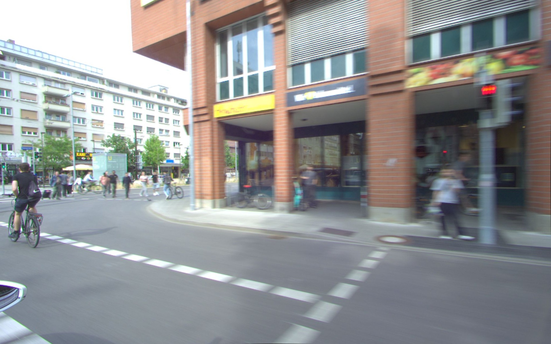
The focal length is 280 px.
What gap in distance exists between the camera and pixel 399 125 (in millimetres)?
8094

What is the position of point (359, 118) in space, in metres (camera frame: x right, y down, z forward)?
(3.59, -2.41, 12.04)

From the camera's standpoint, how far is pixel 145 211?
12.3 meters

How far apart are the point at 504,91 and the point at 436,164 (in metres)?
5.92

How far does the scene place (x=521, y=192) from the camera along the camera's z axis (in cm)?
993

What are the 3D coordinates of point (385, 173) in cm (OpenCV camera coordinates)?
(322, -11, 830)

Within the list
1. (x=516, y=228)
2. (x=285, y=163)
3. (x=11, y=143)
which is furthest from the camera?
(x=11, y=143)

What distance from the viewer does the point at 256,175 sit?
1581 centimetres

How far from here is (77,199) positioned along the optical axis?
1755 cm

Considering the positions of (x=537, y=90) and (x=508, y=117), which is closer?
(x=508, y=117)

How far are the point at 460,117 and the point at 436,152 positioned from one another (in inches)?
59.3

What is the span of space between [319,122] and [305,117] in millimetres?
1439

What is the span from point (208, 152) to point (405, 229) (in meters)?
8.06

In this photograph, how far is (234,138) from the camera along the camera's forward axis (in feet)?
45.7

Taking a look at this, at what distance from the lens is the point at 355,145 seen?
17453 mm

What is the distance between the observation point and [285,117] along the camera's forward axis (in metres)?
10.3

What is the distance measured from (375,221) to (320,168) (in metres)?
5.70

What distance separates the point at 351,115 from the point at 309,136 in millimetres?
3043

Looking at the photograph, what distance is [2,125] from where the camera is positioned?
44.3 m

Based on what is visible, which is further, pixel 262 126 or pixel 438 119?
pixel 262 126

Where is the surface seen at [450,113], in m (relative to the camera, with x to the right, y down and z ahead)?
(6.81, -2.41, 10.99)

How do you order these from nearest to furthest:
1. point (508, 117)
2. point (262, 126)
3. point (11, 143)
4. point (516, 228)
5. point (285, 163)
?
point (508, 117)
point (516, 228)
point (285, 163)
point (262, 126)
point (11, 143)

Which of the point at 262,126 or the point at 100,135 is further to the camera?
the point at 100,135
